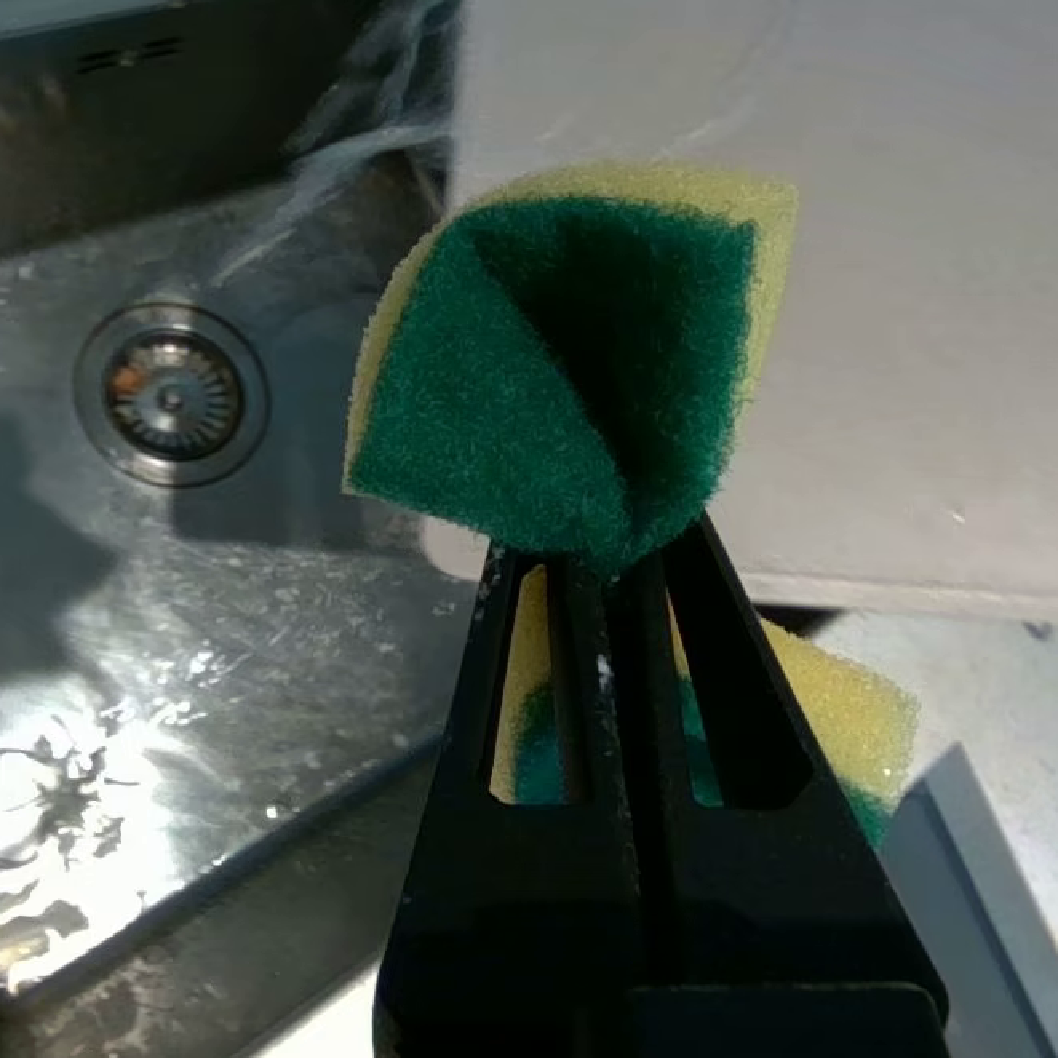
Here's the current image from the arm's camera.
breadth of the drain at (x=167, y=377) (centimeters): 11.4
